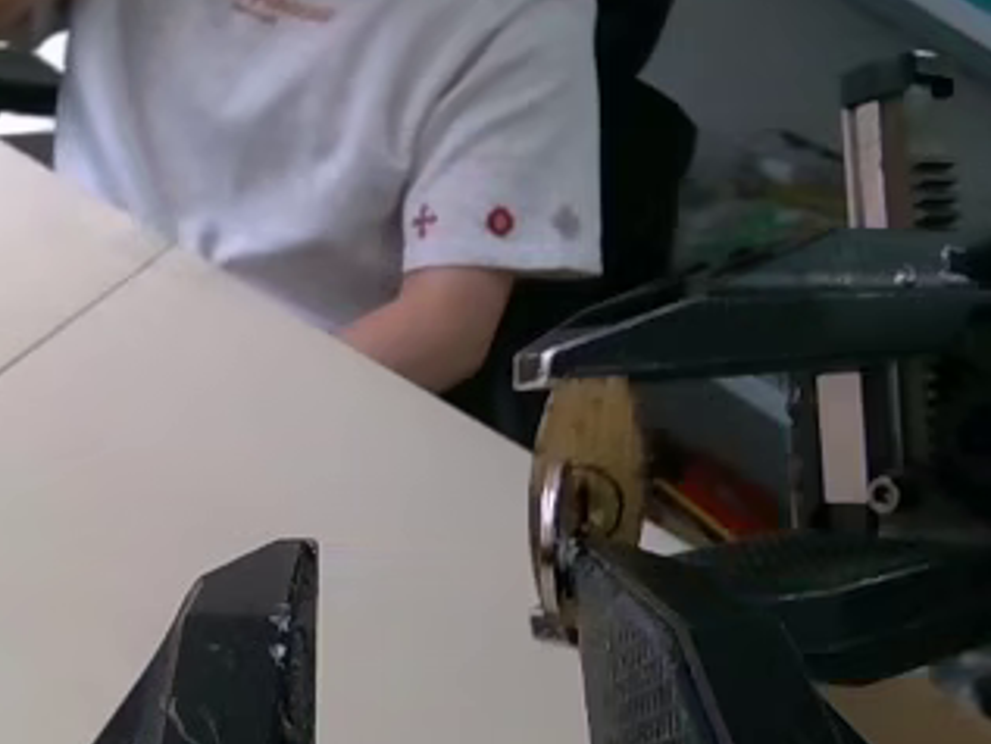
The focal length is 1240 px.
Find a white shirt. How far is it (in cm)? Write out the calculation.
Location: (339, 95)
Edge pixels: (61, 111), (592, 53)
Size in the image = √((592 - 61)² + (111 - 53)²) = 534 px
Physical size ≈ 38.7 cm
Depth = focal length · physical size / size in the image = 1240 · 38.7 / 534 = 89.9 cm
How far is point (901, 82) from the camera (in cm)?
15.7
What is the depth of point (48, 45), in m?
0.934
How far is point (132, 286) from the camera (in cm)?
63.4
